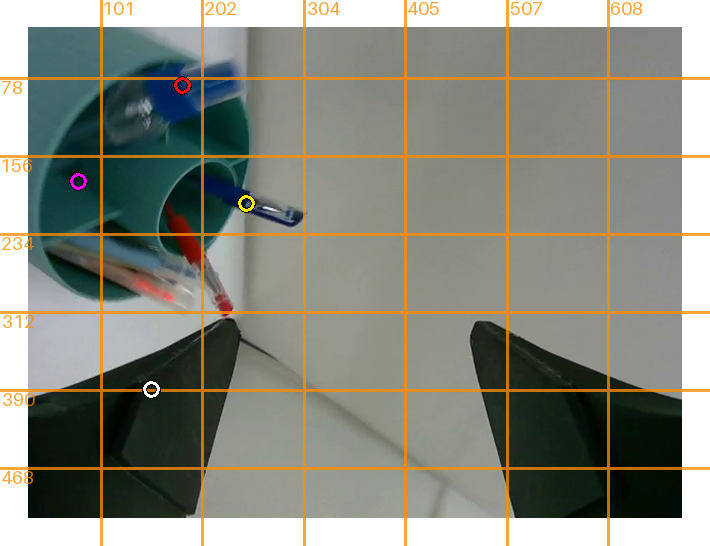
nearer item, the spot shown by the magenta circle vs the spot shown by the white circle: The spot shown by the white circle
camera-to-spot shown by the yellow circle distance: 0.237 meters
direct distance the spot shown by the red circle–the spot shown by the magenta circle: 0.083 meters
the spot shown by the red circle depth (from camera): 0.170 meters
